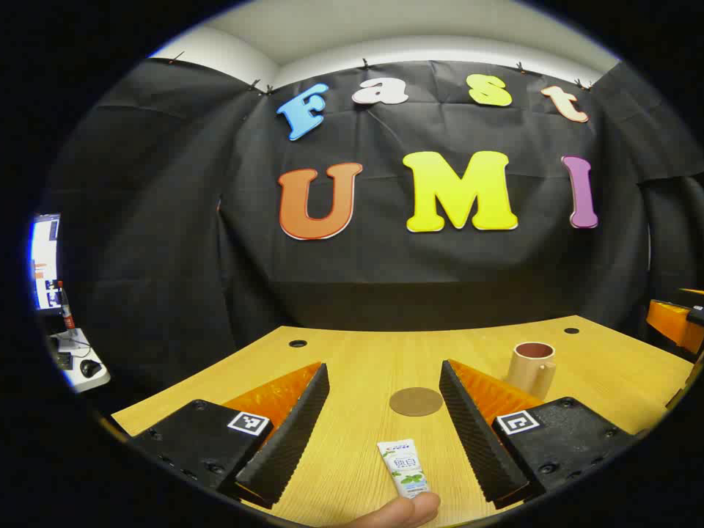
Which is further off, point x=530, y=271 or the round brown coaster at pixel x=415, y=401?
point x=530, y=271
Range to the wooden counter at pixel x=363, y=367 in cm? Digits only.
47.6
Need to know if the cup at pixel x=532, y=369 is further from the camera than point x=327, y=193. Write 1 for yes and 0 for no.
0
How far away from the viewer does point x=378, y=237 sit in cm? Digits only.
71.4
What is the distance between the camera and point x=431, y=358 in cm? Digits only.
48.0
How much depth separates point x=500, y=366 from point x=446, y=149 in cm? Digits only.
26.9
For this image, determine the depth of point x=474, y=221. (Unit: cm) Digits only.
63.5
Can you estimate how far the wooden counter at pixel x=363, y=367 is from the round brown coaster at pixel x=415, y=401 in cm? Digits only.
17.1
